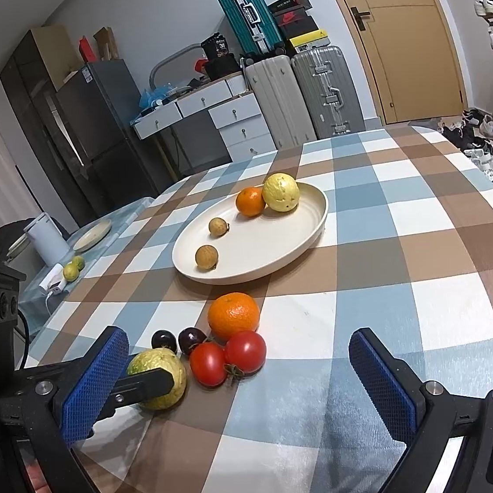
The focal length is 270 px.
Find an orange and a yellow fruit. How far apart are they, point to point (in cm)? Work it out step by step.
Orange: pixel (232, 314), depth ≈ 20.3 cm
Yellow fruit: pixel (281, 191), depth ≈ 32.2 cm
Difference across the image ≈ 13.7 cm
Depth difference = 32.2 - 20.3 = 11.9 cm
Distance = sqrt(difference across the image^2 + depth difference^2) = sqrt(13.7^2 + 11.9^2) = 18.1 cm
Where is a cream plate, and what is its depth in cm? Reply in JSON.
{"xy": [100, 229], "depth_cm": 99.0}
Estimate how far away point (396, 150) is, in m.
0.386
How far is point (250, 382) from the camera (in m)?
0.182
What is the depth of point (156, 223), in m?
0.534
